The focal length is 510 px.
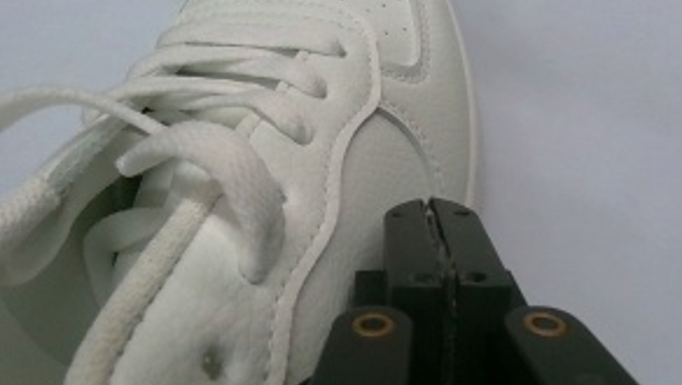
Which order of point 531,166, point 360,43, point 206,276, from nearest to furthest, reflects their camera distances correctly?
point 206,276, point 360,43, point 531,166

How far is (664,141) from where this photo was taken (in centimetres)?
17.0

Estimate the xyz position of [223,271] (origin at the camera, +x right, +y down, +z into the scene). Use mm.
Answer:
(-22, 15, 96)

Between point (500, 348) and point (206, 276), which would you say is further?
point (206, 276)

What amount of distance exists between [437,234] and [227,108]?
0.191ft

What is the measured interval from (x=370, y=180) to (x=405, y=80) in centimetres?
4.1

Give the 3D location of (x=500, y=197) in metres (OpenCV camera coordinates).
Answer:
(0.056, 0.002, 0.172)

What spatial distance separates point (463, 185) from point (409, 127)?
30 millimetres

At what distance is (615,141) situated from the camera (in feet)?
0.568

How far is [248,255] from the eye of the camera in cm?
9.5

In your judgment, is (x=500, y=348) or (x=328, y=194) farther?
(x=328, y=194)

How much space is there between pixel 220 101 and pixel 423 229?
57mm

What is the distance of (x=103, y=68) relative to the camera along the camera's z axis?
0.751 feet

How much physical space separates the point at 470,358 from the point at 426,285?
13 mm

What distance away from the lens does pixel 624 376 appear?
58 mm

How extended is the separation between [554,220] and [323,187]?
0.303ft

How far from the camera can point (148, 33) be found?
23.3 centimetres

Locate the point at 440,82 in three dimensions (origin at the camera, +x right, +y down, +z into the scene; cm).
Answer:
(3.2, -3.5, 16.1)

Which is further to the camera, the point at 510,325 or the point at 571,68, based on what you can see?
the point at 571,68

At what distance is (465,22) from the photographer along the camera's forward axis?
0.205 meters

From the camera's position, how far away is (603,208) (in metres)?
0.164

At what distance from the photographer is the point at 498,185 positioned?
0.174 meters

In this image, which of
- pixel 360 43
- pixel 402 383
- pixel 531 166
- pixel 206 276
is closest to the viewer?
pixel 402 383
